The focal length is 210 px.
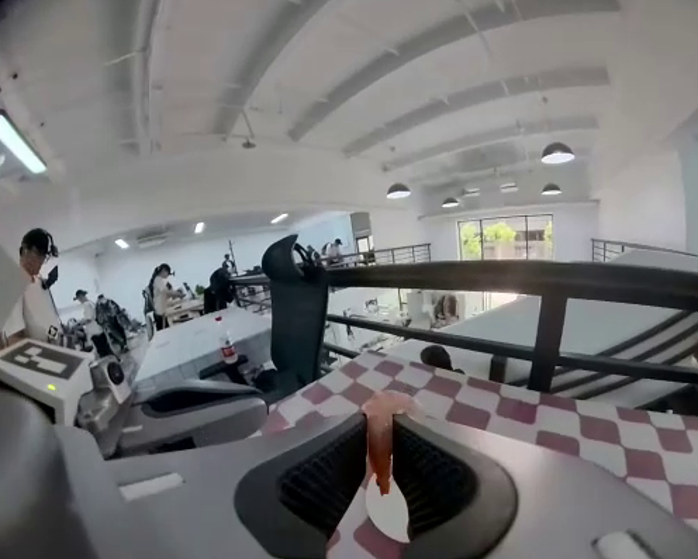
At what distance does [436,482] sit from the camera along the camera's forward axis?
0.053 meters

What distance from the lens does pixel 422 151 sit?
456.2 centimetres

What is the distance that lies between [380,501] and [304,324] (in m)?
0.613

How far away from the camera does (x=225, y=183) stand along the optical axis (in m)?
3.570

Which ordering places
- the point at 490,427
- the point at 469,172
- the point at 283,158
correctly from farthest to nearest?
the point at 469,172 → the point at 283,158 → the point at 490,427

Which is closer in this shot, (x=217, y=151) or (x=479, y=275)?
(x=479, y=275)

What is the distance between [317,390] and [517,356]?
21.31 inches

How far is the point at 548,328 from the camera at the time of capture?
351 millimetres

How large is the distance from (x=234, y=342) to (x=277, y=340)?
259 millimetres

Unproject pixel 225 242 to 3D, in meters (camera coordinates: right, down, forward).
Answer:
(-2.983, -0.927, 4.933)

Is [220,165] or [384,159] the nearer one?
[220,165]

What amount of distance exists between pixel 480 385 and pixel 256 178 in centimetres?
458.3

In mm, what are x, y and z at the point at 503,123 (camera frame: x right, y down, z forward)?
(2830, -3175, 3071)

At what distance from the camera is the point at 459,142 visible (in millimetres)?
3924

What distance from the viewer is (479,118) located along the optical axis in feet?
10.278

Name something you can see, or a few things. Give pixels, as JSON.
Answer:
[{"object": "plate", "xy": [390, 518]}]

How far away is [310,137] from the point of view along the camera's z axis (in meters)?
4.030

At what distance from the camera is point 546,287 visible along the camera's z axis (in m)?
0.343
